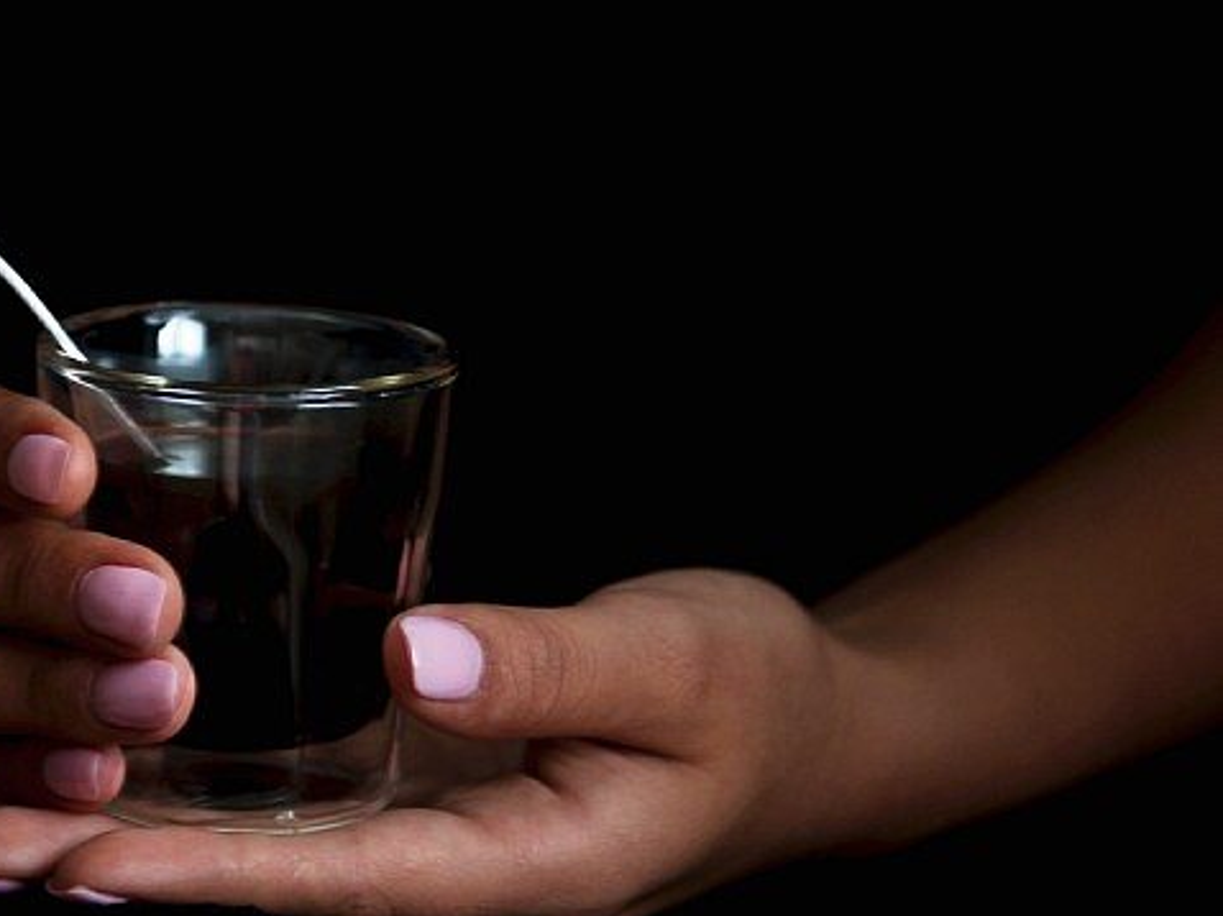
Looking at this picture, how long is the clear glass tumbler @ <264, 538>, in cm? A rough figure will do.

9 centimeters.

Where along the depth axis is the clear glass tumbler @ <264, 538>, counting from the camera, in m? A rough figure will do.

0.65 meters.

